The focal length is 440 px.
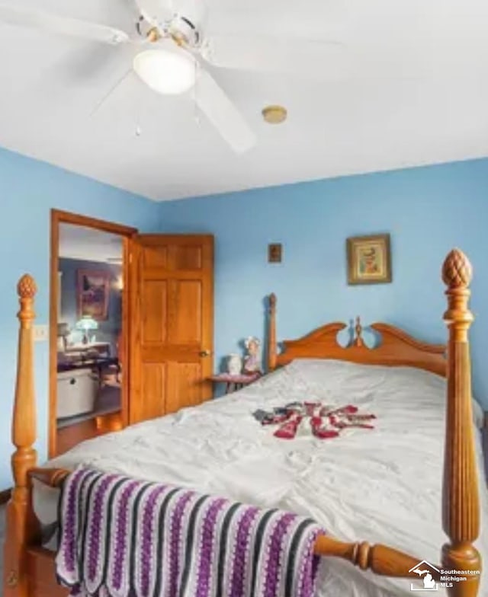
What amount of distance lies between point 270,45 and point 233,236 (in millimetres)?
2564

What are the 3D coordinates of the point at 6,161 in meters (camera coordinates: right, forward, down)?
(-1.62, 3.03, -0.93)

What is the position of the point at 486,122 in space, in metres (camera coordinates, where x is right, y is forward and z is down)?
(1.43, 2.62, -1.04)

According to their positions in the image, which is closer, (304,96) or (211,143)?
(304,96)

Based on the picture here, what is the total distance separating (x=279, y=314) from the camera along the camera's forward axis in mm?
3793

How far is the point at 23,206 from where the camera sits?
314 centimetres

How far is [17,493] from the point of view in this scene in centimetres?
162

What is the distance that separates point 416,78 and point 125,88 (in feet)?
4.58

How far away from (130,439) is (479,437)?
73.3 inches

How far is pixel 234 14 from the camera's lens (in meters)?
1.64

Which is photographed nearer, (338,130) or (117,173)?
(338,130)

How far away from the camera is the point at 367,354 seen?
3.38 metres

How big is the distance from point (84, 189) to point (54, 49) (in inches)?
71.0

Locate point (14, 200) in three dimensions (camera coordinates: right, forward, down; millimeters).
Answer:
(-1590, 3082, -680)

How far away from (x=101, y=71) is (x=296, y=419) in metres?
1.92

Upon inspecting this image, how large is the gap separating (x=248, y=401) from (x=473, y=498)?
191cm

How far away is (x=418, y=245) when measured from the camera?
334 cm

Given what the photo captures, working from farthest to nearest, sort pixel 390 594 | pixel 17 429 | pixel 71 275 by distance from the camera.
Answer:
pixel 71 275 > pixel 17 429 > pixel 390 594

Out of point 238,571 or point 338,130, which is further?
point 338,130

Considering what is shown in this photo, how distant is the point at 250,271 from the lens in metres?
3.95

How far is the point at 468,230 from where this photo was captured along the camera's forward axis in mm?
3197

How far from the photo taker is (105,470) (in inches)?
58.0

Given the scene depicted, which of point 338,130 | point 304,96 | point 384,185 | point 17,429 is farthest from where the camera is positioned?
point 384,185
